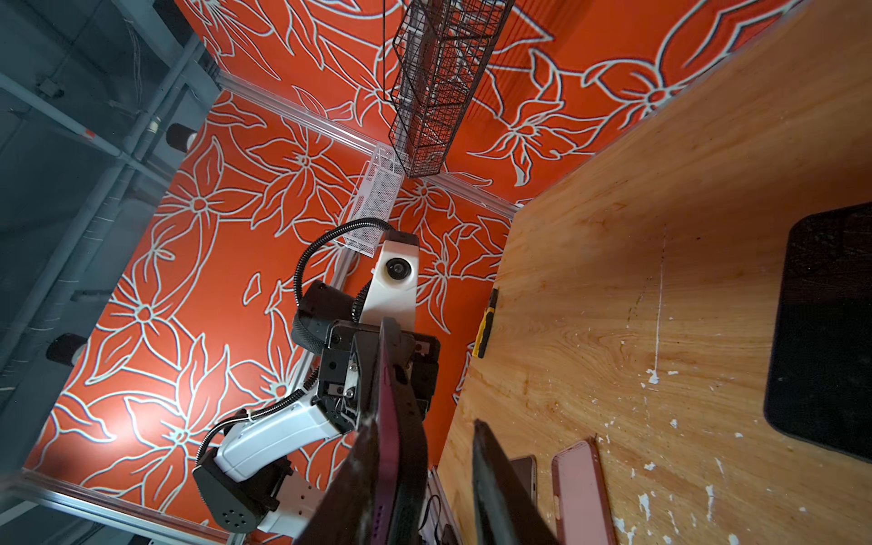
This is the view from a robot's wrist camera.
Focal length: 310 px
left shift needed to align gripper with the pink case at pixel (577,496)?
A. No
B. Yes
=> A.
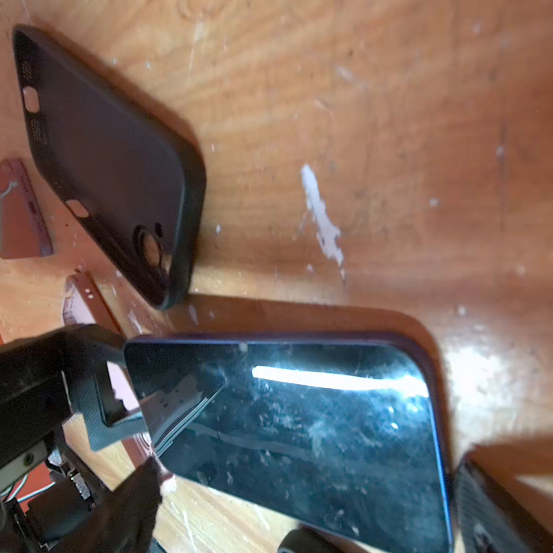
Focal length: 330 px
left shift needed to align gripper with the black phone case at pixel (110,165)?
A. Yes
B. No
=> A.
